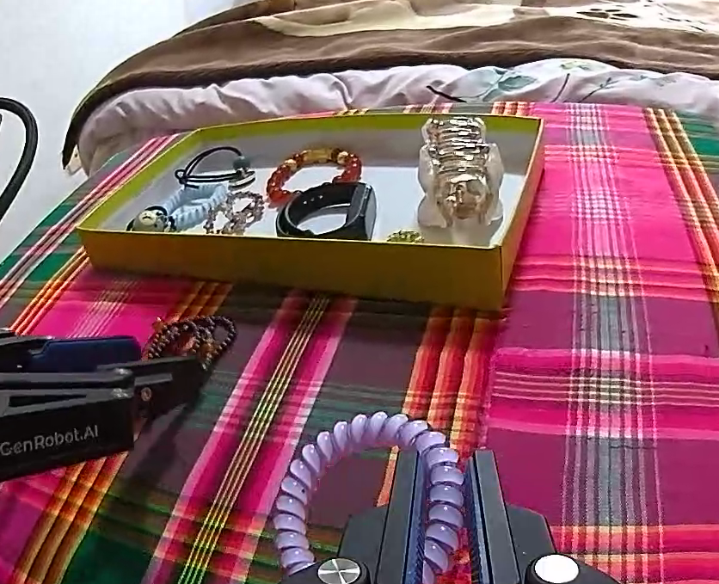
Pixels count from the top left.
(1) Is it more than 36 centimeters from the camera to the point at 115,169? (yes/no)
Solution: yes
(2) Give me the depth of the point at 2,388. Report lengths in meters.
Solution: approximately 0.136 meters
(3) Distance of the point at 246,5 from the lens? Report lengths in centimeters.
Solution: approximately 109.4 centimeters
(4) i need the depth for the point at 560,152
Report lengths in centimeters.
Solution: approximately 33.7 centimeters
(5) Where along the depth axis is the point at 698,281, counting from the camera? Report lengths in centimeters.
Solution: approximately 21.5 centimeters
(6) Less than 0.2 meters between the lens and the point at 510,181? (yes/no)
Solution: no
